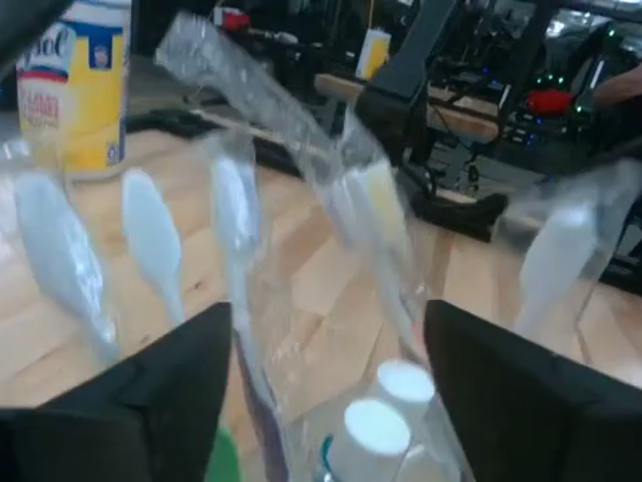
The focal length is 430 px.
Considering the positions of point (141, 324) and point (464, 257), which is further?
point (464, 257)

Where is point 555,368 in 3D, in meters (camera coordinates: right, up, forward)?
(0.038, -0.021, 0.071)

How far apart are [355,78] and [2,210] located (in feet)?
5.800

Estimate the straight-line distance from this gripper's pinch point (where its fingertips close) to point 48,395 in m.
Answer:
0.205

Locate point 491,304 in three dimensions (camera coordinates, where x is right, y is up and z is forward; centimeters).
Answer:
(17.5, -6.6, 45.7)

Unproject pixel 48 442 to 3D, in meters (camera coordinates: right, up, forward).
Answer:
(-0.024, -0.018, 0.036)

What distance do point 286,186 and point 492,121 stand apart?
125.5 centimetres

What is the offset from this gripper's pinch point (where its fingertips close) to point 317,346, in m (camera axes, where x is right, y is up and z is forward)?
(-0.006, -0.059, 0.217)

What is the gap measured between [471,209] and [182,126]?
458mm

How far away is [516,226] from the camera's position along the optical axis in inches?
23.19

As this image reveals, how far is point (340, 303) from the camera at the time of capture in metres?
0.386

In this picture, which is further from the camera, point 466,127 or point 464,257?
point 466,127

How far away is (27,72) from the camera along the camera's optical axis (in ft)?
1.323

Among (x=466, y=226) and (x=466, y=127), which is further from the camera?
(x=466, y=127)

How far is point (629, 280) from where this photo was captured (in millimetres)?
556

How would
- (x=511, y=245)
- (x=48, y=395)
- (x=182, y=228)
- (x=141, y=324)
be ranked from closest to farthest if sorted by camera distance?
(x=48, y=395) → (x=141, y=324) → (x=182, y=228) → (x=511, y=245)

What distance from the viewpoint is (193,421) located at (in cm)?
7.4

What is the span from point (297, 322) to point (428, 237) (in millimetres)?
286

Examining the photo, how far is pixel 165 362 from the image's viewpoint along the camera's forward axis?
0.227 feet

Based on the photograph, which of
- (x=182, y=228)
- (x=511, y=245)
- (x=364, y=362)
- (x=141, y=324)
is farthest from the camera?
(x=511, y=245)

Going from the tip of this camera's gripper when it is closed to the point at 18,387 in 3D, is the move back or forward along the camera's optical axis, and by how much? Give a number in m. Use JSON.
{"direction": "forward", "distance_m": 0.117}

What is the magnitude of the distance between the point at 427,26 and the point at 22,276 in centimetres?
54.4

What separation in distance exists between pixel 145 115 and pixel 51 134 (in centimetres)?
27.3

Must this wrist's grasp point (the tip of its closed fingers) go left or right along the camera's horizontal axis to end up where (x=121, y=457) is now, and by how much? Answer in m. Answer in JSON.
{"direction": "left", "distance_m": 0.027}

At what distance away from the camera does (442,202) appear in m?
0.607

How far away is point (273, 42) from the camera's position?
4.309 metres

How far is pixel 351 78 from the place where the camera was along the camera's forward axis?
75.48 inches
